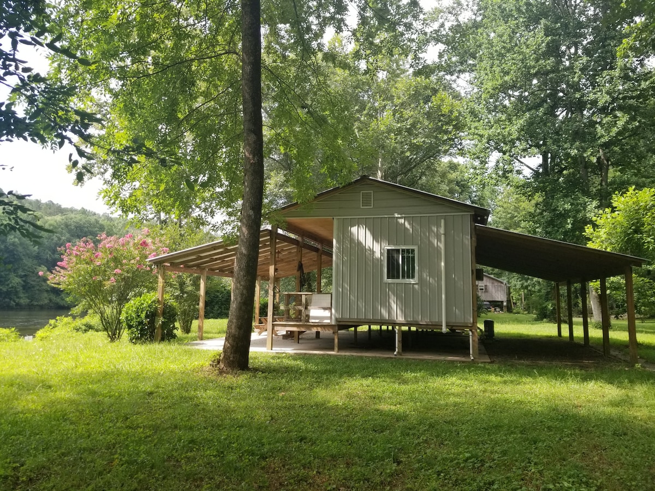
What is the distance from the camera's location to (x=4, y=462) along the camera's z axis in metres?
4.02

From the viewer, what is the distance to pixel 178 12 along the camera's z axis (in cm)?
1040

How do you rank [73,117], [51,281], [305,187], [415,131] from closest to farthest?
[73,117] → [305,187] → [51,281] → [415,131]

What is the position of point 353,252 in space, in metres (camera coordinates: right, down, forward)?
(0.69, 0.20, 11.81)

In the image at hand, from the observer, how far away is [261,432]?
5.02m

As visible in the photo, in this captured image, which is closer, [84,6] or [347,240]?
[84,6]

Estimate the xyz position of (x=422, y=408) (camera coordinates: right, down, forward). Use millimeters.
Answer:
(1324, 2272, 6148)

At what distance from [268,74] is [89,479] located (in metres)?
10.1

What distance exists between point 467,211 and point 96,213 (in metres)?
48.3

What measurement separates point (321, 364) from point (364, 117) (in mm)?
20137

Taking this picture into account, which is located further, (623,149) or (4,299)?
(4,299)

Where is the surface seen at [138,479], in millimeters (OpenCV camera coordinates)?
(-1645, 2044, 3857)

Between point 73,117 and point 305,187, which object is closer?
point 73,117

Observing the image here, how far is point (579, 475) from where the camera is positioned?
159 inches

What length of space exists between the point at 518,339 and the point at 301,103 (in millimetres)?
12381

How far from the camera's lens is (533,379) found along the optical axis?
326 inches

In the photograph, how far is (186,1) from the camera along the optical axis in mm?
10234

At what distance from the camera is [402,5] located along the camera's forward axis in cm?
1170

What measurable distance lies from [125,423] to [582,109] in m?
23.2

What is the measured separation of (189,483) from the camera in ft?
12.6

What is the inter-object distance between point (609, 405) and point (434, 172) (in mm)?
22837

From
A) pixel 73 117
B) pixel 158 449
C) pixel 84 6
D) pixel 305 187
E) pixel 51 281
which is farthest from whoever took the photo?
pixel 51 281

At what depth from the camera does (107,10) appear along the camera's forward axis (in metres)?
9.53
